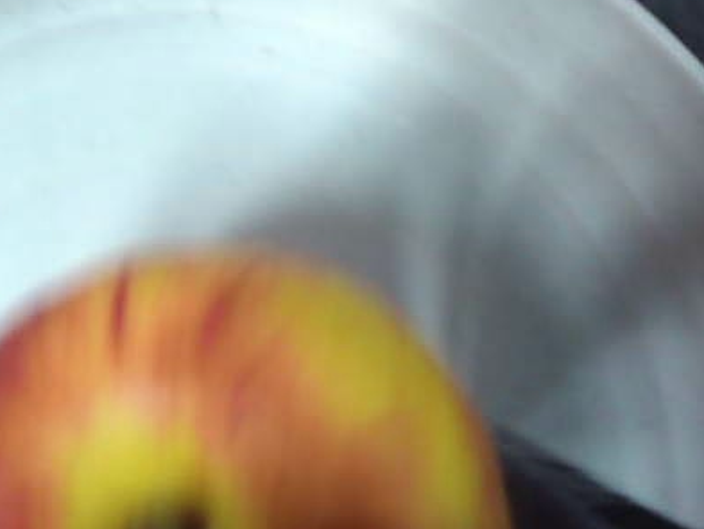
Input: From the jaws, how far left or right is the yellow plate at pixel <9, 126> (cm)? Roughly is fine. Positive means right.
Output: -4
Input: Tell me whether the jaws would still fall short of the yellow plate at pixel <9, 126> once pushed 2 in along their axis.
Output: No
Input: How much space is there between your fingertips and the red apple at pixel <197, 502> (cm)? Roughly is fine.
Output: 6
